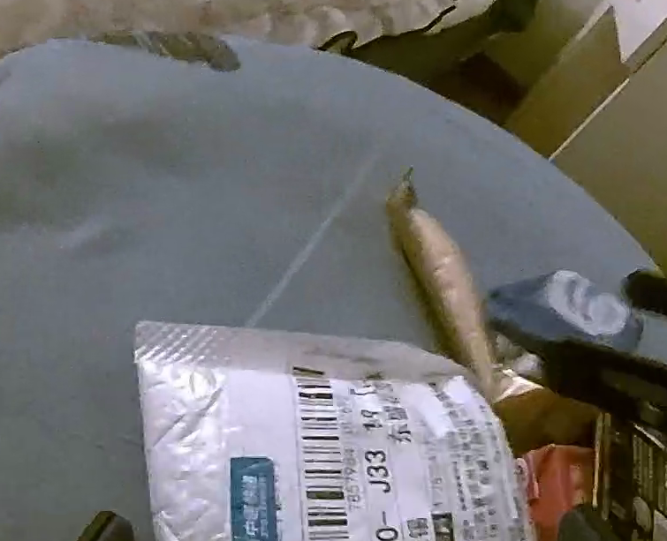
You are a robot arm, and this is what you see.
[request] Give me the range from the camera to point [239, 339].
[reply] Roughly 13.2 cm.
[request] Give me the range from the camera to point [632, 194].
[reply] Roughly 64.2 cm.
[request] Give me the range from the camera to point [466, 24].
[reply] Roughly 99.7 cm.
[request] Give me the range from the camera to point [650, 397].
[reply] Roughly 12.0 cm.
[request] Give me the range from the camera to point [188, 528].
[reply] Roughly 9.5 cm.
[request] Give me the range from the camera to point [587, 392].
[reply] Roughly 13.7 cm.
